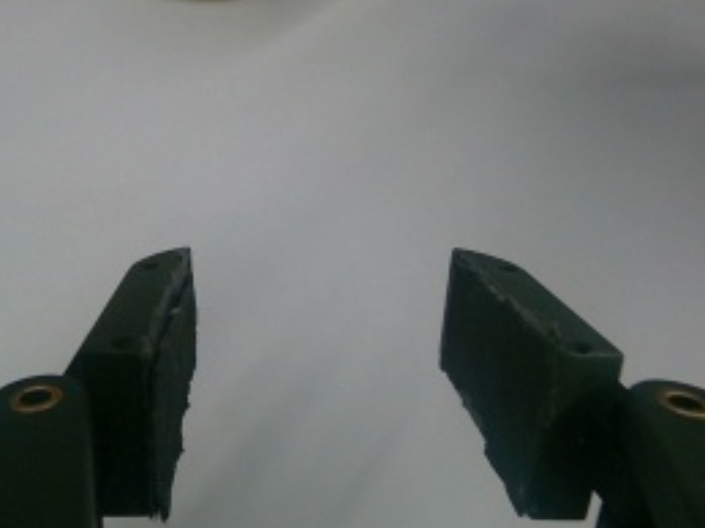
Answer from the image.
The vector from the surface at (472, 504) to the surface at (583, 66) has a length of 10.4 inches.
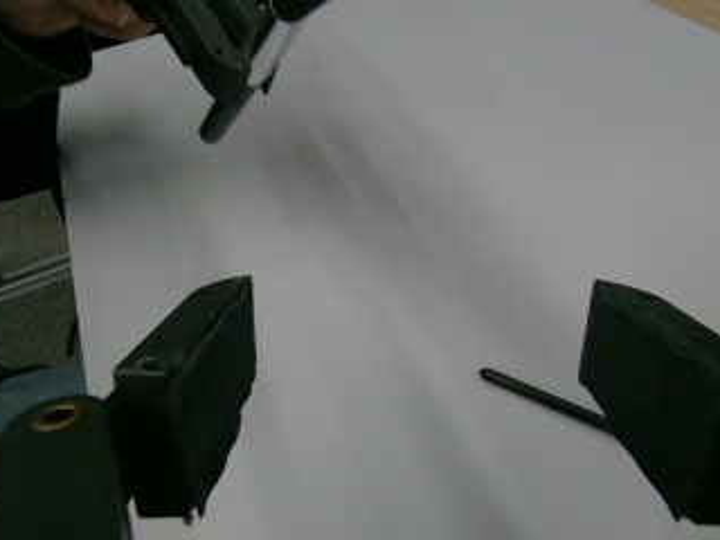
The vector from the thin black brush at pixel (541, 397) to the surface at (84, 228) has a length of 11.5 inches.
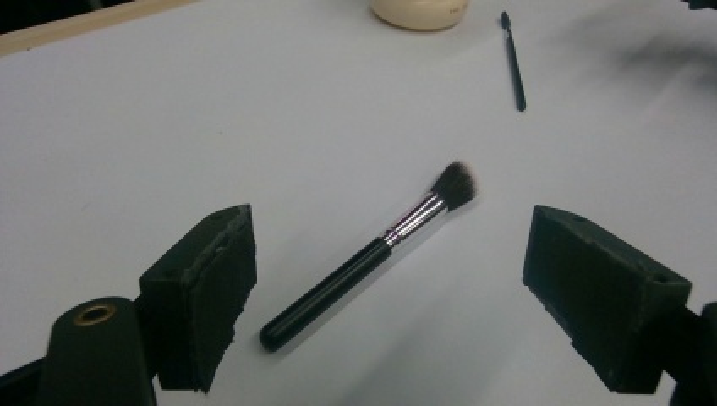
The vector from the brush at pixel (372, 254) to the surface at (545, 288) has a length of 4.3 inches.
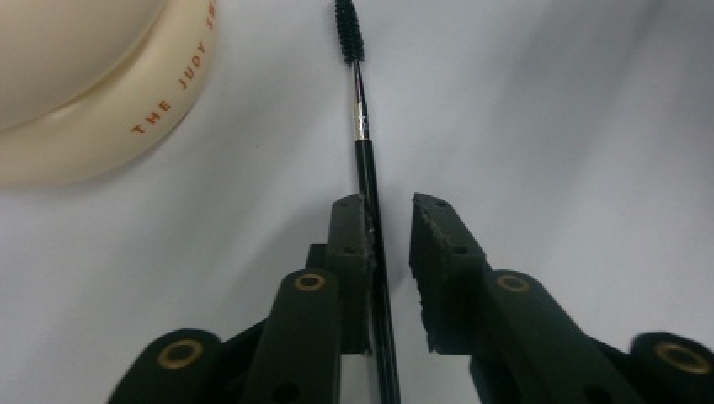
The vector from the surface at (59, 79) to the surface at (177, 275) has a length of 2.4 inches.
